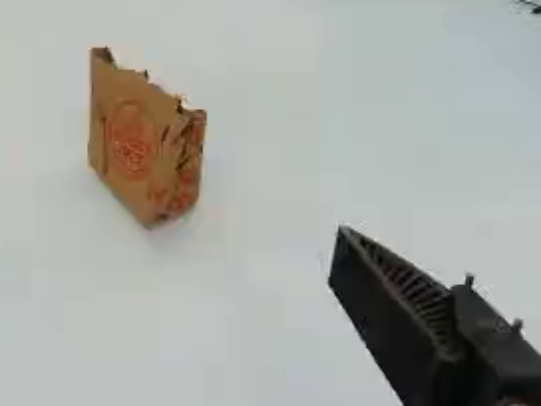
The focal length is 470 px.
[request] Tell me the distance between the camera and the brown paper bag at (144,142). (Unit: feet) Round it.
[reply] Somewhere near 4 ft.
